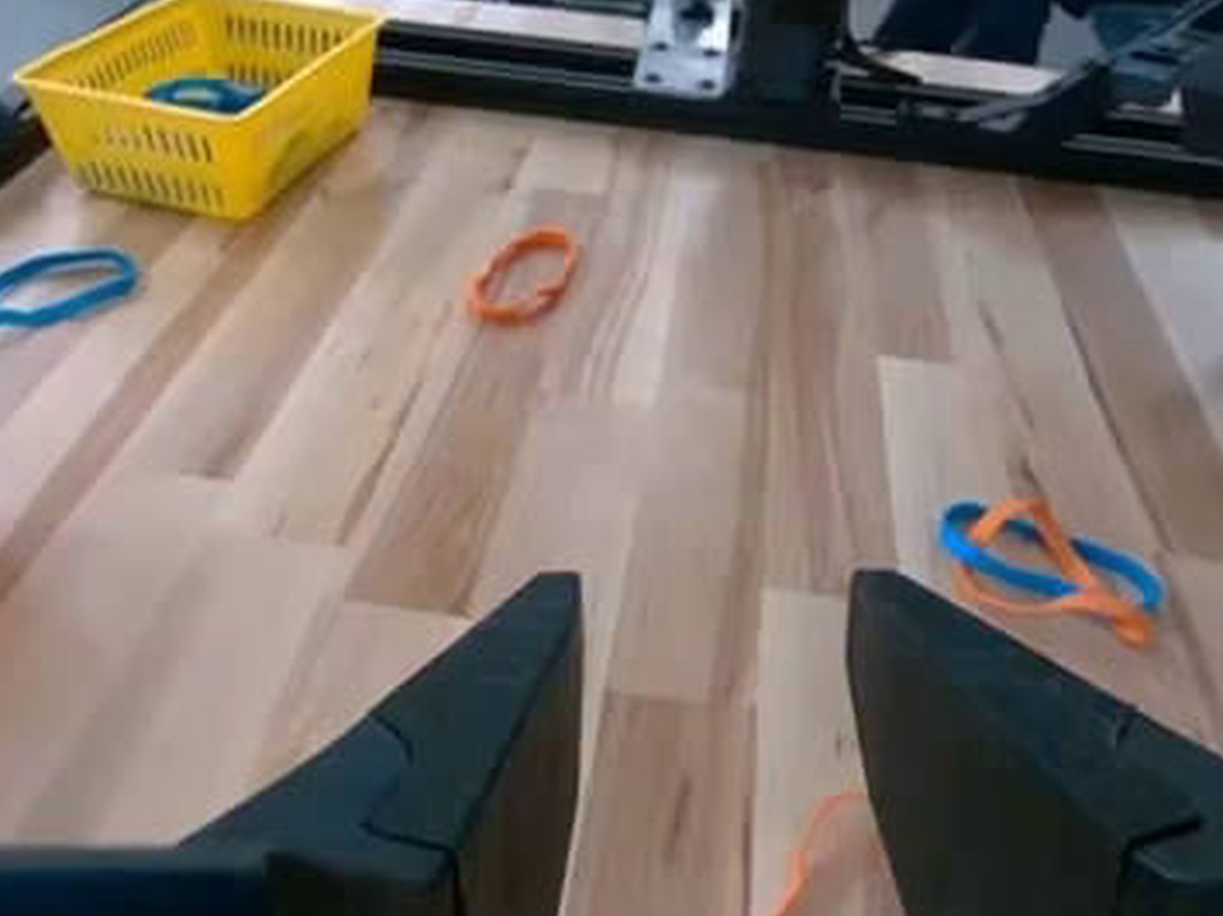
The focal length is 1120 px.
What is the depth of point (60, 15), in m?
3.109
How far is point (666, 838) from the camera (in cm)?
28.1
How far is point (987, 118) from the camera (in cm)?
61.6
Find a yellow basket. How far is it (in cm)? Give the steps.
Pixel: (163, 153)
Edges: (19, 73), (356, 125)
Span in the image = sqrt((356 - 19)^2 + (125 - 73)^2) = 341 px
Real span: about 15.3 cm
Distance from the camera = focal length * real span / span in the image = 1120 * 15.3 / 341 = 50.3 cm
